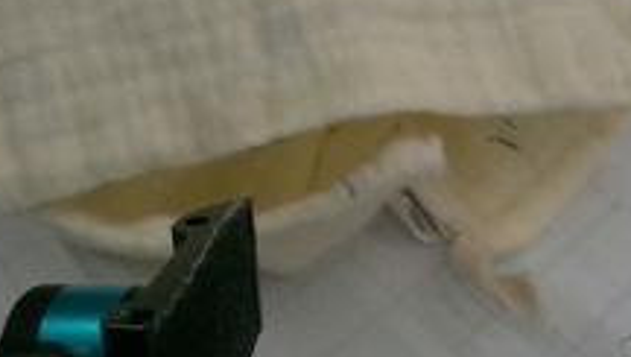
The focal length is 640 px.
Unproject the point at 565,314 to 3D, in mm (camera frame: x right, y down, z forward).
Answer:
(65, 35, 157)

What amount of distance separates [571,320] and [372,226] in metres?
0.059

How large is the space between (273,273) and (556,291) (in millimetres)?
75

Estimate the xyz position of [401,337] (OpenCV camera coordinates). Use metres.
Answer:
(0.022, 0.040, 0.156)

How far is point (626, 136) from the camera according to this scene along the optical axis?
0.197m

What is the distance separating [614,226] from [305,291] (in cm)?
9.0

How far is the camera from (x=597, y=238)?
172 millimetres

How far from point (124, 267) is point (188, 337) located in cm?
10.9

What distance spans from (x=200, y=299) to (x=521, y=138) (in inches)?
5.36

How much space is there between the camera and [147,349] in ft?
0.210

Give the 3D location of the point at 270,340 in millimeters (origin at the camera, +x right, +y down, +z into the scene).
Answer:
(-11, 40, 157)

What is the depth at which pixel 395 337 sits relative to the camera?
0.156 meters

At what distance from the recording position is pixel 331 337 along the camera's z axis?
0.157 meters

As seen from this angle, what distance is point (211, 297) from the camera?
80mm

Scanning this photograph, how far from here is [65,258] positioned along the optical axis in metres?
0.177

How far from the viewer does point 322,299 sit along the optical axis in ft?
0.538

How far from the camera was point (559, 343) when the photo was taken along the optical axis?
0.152 meters
